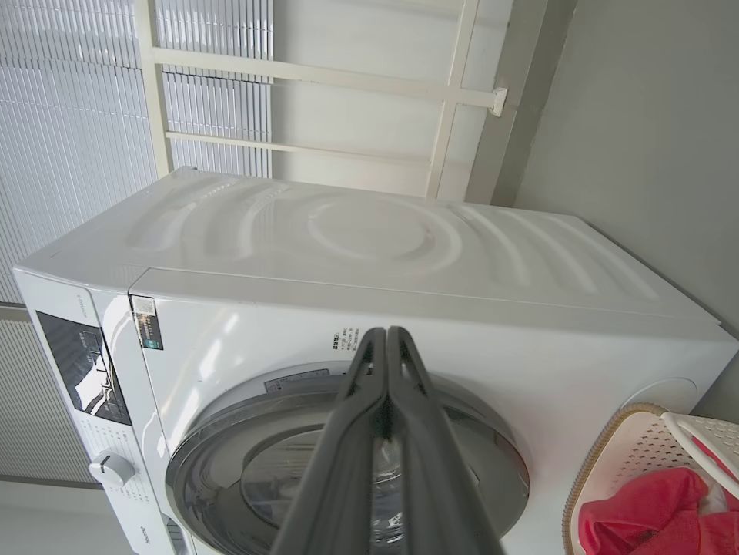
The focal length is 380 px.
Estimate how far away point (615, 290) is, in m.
0.49
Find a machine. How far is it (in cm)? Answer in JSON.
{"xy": [206, 299], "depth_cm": 37.9}
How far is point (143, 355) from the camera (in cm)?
41.0
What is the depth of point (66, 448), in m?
1.80
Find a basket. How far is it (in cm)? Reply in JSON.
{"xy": [643, 444], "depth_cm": 45.6}
